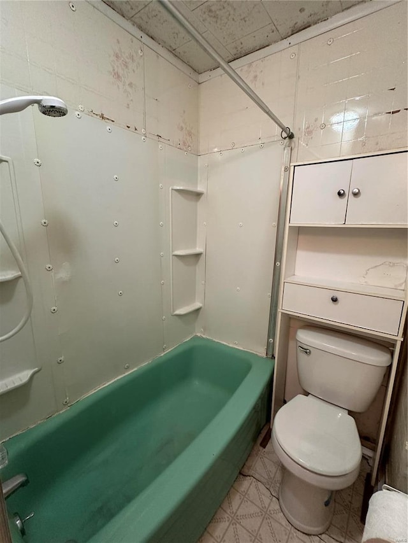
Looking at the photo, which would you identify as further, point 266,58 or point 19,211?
point 266,58

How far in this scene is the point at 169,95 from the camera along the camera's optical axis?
150 centimetres

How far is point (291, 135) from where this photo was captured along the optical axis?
137cm

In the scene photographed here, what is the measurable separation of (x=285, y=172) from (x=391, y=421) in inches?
62.5

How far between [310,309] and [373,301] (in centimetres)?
29

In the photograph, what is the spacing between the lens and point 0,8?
0.85 meters

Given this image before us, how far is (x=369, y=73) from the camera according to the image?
3.86ft

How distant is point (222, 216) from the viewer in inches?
68.9

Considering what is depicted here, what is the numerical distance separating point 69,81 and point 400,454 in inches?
90.1

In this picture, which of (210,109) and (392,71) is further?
(210,109)

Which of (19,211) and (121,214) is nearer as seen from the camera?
(19,211)

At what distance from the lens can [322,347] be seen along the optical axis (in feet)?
4.34

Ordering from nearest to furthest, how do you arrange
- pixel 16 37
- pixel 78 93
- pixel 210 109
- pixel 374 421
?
pixel 16 37 < pixel 78 93 < pixel 374 421 < pixel 210 109

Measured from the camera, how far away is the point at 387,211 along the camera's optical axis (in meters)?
1.07

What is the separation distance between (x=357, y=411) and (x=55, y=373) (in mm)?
1602

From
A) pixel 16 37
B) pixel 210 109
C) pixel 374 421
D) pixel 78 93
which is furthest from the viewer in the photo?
pixel 210 109

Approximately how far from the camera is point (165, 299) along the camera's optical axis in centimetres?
171

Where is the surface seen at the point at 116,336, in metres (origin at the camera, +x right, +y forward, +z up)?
(-0.53, 1.41, -0.39)

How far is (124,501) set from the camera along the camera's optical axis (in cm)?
112

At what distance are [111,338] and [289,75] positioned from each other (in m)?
1.88

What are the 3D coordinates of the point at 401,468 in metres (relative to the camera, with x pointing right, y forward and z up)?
(0.87, 1.04, -0.87)

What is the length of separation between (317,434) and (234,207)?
4.59ft

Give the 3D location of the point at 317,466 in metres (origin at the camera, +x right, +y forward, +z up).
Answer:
(0.47, 0.97, -0.81)
